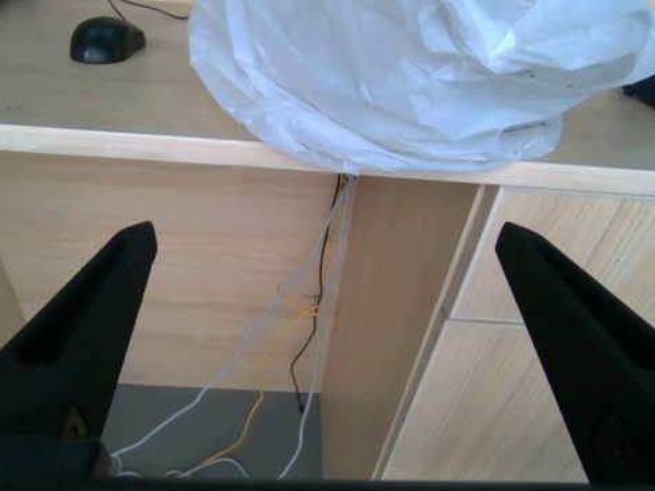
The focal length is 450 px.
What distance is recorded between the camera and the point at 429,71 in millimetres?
213

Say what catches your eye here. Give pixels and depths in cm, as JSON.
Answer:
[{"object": "bag", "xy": [434, 75], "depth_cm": 21.2}]

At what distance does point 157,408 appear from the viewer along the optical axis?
109.0cm

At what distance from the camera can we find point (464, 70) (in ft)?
0.692

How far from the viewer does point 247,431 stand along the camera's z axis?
1076 mm

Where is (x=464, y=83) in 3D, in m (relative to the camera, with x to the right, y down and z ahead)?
(0.065, -0.077, 0.213)

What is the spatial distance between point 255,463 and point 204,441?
0.140 metres

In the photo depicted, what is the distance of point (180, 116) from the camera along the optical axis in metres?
0.300

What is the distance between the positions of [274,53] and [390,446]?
0.453 meters

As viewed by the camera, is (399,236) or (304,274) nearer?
(399,236)

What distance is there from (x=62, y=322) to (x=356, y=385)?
2.210 ft

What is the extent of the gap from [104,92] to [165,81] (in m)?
0.057

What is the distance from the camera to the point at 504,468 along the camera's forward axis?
544 mm

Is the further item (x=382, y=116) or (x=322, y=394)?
(x=322, y=394)

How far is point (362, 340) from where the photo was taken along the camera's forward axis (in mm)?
686

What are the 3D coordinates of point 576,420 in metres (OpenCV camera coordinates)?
(0.054, 0.038, 0.096)

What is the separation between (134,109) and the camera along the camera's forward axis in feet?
0.983

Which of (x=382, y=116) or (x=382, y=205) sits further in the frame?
(x=382, y=205)
